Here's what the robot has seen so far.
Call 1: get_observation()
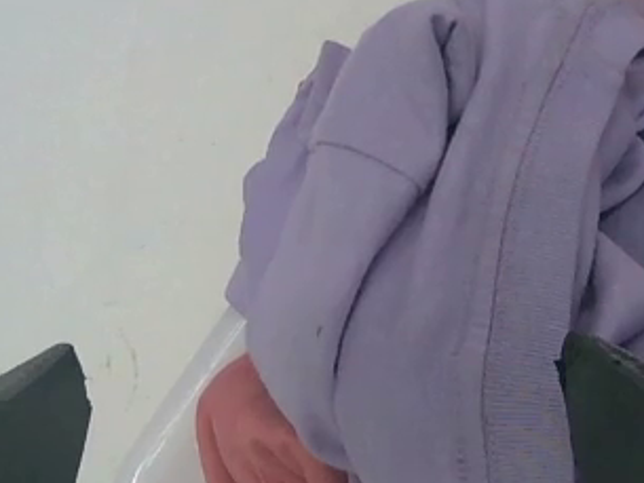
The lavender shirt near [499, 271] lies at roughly 189 mm from the camera.
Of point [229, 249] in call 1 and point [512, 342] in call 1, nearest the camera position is point [512, 342] in call 1.
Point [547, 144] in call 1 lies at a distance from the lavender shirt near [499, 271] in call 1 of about 35 mm.
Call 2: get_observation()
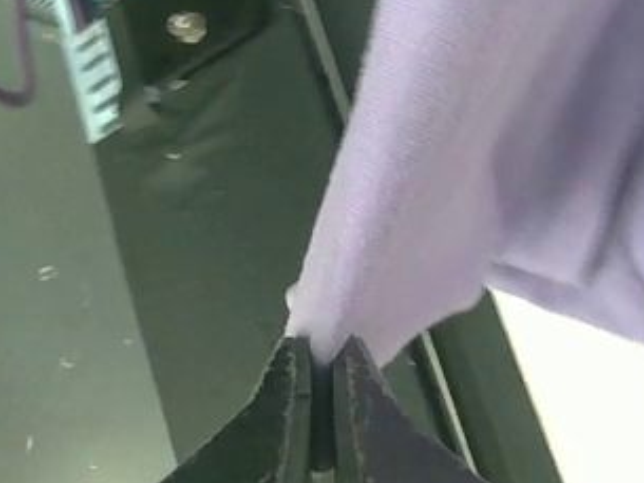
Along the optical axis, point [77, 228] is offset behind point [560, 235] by 126 mm.
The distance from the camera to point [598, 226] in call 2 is 273 mm.
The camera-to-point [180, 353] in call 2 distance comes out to 368 mm.
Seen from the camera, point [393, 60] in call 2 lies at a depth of 133 mm.
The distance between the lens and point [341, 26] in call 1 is 526 mm.
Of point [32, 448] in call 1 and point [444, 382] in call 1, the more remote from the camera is point [444, 382] in call 1.
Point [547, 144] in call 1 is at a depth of 199 mm.
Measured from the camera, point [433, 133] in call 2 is 137 mm away.
